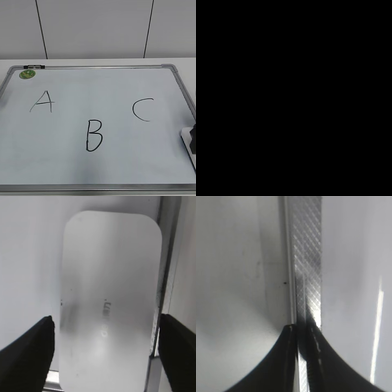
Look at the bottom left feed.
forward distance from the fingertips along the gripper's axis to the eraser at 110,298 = 2.0 cm.
